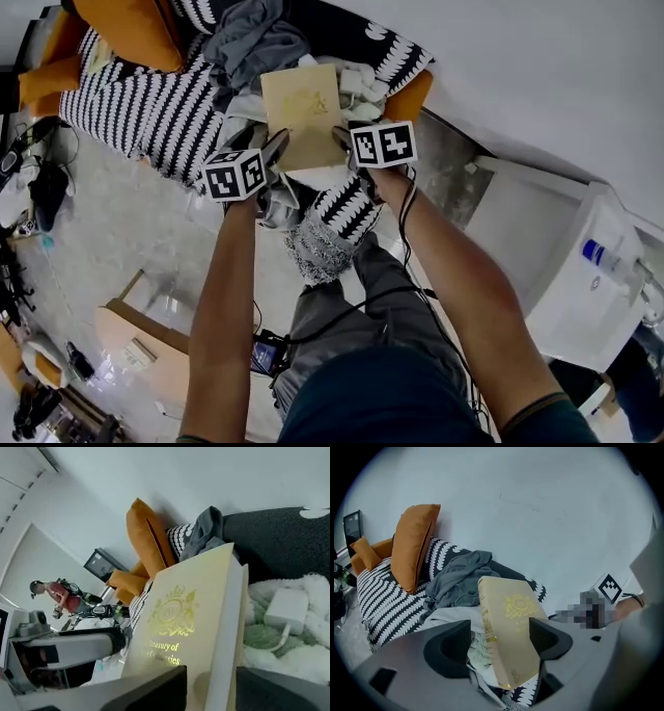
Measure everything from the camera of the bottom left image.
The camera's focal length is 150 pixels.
Is the spot at (x=145, y=539) nearer to the point the photo was taken from than the spot at (x=273, y=580)? (Y/N) N
Along the viewing direction, how far away is the small white charger block near (x=287, y=607) in cm? About 13.7cm from the camera.
Estimate depth: the spot at (x=325, y=642). Give it in cm. Around 9.0cm.
Give me the depth of the spot at (x=294, y=626). Give it in cm. The depth is 12.0cm.
